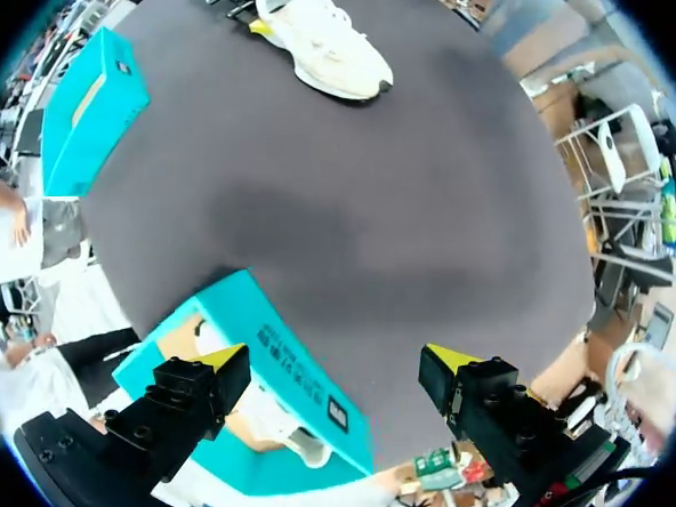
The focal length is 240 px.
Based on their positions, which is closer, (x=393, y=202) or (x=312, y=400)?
(x=312, y=400)

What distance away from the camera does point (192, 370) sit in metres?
0.067

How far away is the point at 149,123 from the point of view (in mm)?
311

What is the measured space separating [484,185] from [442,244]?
0.127 metres

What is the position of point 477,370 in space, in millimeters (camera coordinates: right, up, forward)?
(48, -40, 66)

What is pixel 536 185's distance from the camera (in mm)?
327

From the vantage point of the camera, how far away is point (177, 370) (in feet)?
0.210

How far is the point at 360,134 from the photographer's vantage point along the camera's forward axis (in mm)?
323

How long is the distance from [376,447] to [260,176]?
0.585 metres

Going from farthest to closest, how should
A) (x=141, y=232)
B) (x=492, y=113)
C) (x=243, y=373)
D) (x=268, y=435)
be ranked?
(x=141, y=232), (x=492, y=113), (x=268, y=435), (x=243, y=373)

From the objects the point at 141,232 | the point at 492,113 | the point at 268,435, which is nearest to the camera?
the point at 268,435

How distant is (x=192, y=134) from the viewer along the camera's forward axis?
0.319 meters

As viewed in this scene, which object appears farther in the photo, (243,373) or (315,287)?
(315,287)

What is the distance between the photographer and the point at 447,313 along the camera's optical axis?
36.0 cm

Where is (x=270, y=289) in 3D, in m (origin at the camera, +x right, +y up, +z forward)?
(-0.103, -0.055, 0.355)

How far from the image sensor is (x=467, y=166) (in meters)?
0.327

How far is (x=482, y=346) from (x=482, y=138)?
14.58 inches

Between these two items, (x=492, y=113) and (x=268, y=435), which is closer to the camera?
(x=268, y=435)

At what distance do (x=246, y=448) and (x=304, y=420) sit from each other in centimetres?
34.4

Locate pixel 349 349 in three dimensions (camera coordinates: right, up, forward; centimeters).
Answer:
(1.9, -15.6, 36.8)

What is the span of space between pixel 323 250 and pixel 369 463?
1.145 feet

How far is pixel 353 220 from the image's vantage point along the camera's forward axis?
13.42 inches

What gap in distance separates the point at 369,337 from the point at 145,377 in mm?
424
